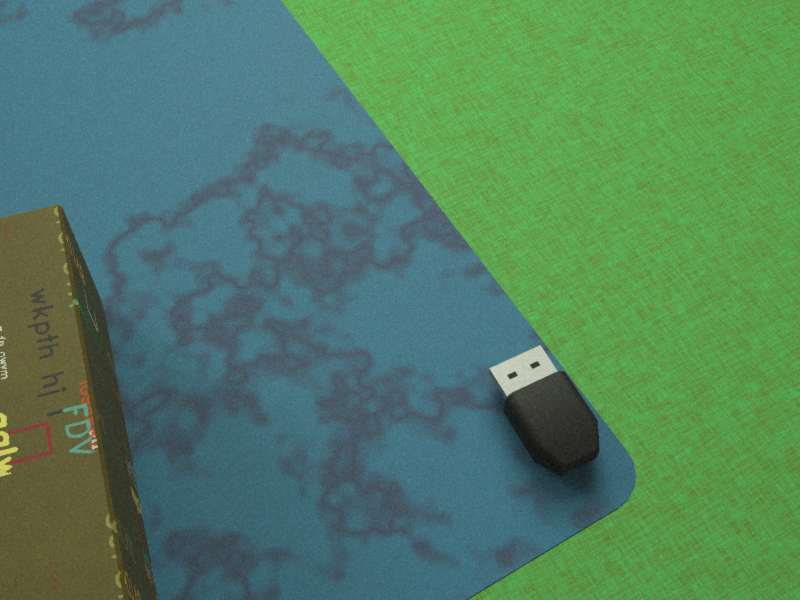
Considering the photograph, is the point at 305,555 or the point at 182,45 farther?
the point at 182,45

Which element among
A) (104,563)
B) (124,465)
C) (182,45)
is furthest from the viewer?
(182,45)

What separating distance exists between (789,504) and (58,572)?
0.962 metres

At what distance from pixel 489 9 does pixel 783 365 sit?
577mm

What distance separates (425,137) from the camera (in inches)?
50.56

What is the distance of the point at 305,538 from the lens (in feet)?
0.813

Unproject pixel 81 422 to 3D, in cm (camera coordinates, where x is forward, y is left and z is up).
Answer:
(21.5, 6.1, -2.4)

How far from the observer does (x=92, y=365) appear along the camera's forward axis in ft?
0.748

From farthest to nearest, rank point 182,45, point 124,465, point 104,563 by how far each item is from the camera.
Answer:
point 182,45, point 124,465, point 104,563

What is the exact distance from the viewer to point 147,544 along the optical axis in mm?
246

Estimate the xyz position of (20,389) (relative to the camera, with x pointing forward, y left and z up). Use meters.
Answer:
(0.218, 0.074, -0.018)

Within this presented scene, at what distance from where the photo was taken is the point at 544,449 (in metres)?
0.250

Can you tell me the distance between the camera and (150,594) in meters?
0.229

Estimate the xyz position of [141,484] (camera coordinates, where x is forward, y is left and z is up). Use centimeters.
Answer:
(25.4, 5.9, -4.2)

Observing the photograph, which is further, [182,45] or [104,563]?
[182,45]

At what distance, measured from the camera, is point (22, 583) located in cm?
19.8

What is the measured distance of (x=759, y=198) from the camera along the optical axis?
124.0 cm

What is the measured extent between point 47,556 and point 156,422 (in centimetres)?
6.5

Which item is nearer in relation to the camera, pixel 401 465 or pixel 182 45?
pixel 401 465

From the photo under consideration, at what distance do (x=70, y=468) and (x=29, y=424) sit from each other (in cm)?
1.3

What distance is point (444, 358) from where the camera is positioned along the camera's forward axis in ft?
0.893

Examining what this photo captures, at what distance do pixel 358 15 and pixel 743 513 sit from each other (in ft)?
2.470

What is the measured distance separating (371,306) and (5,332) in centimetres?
9.1
